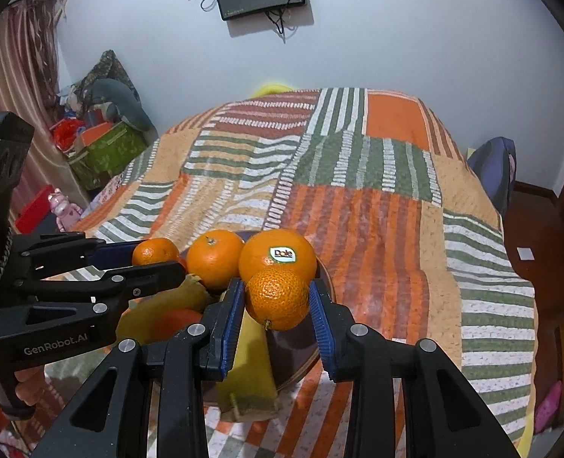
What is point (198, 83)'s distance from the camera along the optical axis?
106.4 centimetres

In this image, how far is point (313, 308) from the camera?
0.345ft

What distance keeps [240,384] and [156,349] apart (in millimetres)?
63

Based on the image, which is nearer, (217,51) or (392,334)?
(392,334)

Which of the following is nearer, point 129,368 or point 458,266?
point 129,368

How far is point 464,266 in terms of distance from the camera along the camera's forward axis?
0.203 m

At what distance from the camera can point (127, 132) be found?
119.0 centimetres

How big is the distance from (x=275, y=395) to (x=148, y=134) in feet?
5.625

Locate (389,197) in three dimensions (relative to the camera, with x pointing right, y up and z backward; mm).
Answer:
(130, 39, -261)

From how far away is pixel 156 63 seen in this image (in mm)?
974

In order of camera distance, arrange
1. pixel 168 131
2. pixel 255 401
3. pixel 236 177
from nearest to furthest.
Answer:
pixel 255 401
pixel 236 177
pixel 168 131

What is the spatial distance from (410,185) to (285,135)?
0.225 metres

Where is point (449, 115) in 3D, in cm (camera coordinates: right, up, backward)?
(87.4, 58.9, -87.3)

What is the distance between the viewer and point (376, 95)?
16.49 inches

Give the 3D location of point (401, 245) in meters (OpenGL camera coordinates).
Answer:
(0.131, -0.018, -0.232)

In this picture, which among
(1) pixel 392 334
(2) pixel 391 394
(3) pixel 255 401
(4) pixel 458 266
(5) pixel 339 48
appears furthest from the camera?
(5) pixel 339 48

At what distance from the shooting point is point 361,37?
74.2cm

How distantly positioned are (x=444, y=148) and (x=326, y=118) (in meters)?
0.224

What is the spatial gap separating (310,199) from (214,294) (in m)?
0.161

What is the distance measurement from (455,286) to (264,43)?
119.5 centimetres

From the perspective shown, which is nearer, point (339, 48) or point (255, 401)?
point (255, 401)

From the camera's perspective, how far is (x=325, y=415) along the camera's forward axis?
0.402 ft

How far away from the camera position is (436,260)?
0.212m
